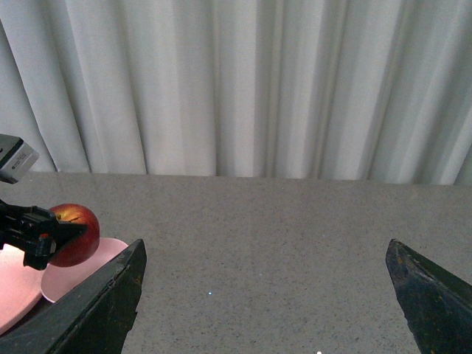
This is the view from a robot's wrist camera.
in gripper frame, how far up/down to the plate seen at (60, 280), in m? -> 0.264 down
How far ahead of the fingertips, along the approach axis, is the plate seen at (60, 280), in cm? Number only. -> 21.3
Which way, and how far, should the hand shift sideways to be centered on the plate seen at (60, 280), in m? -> 0.262 to the left
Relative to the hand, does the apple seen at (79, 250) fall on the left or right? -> left
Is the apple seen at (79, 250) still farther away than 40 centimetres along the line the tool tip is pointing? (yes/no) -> no
